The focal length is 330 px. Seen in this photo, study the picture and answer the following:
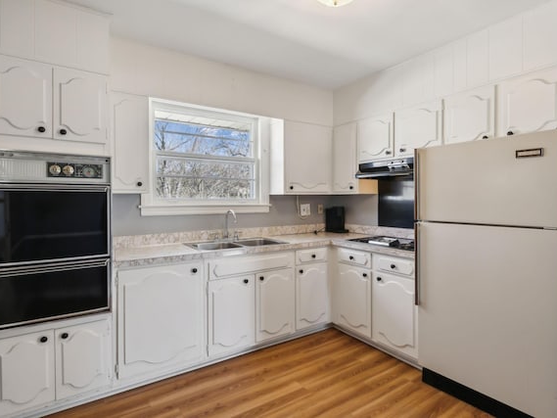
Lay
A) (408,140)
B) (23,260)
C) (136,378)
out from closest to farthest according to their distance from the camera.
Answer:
(23,260) < (136,378) < (408,140)

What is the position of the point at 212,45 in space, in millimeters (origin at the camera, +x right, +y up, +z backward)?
(-507, 1269, -2581)

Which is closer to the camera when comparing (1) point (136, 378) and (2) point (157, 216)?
(1) point (136, 378)

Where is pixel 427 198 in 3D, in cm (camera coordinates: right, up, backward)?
(99, 7, -219)

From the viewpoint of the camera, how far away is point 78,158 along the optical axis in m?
1.98

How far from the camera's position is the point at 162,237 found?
2.80 metres

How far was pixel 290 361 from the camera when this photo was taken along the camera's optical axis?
258cm

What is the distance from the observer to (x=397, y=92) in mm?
2900

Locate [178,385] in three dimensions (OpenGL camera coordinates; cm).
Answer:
(-68, -120, -228)

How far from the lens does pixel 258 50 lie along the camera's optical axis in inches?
105

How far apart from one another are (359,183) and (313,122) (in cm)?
81

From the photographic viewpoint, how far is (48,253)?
6.20ft

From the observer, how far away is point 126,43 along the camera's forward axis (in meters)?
2.49

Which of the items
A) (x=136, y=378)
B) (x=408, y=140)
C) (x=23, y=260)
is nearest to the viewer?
(x=23, y=260)

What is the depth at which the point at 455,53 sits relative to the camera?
2.45m

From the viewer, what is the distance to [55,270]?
1911mm

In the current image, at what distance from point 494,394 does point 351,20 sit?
2.46 m

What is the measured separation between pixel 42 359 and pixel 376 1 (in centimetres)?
286

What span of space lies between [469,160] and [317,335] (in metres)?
1.99

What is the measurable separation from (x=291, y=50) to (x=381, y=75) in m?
0.94

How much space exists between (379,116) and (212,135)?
5.13 ft

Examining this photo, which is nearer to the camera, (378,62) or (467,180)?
(467,180)

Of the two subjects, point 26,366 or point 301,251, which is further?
point 301,251
